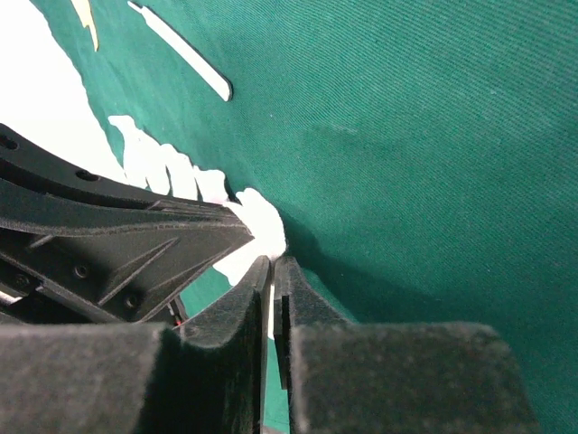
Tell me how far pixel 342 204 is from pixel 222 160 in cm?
8.9

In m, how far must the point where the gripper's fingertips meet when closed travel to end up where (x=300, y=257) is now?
0.01

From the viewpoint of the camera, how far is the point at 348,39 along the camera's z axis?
9.4 centimetres

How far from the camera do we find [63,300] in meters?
0.16

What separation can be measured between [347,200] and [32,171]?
13.0 cm

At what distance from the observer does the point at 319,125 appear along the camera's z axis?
0.12 metres

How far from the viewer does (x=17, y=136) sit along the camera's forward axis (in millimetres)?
155

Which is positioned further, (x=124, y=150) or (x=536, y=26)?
(x=124, y=150)

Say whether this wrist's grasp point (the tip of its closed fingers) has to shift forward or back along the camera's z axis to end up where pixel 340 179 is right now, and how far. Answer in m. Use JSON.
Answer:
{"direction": "back", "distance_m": 0.034}

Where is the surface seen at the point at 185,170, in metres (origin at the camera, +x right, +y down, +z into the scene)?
(-0.071, -0.032, 0.238)

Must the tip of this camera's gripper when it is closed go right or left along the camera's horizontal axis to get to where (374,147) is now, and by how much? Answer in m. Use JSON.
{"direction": "right", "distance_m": 0.030}

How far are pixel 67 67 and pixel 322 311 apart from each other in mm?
598

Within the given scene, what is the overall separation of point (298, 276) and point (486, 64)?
3.02 inches

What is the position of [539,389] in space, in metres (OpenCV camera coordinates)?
(0.058, 0.040, 0.082)

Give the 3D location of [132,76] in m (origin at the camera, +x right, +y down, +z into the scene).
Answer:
(-0.122, -0.110, 0.272)

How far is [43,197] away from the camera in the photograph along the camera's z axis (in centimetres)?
14.3

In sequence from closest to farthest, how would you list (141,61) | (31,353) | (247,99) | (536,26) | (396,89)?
(31,353) → (536,26) → (396,89) → (247,99) → (141,61)

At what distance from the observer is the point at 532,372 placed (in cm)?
8.2

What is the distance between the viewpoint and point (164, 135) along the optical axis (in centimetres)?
25.4

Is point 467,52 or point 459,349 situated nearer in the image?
point 459,349

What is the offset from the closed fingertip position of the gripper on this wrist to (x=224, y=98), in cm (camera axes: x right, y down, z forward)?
(-2.3, -7.2, 1.0)

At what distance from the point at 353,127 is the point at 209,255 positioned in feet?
0.34

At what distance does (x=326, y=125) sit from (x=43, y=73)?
0.56m

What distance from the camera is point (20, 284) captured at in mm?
140

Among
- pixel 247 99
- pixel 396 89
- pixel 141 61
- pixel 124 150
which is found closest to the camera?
pixel 396 89

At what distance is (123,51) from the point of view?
27.0 centimetres

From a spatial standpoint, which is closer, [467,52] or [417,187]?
[467,52]
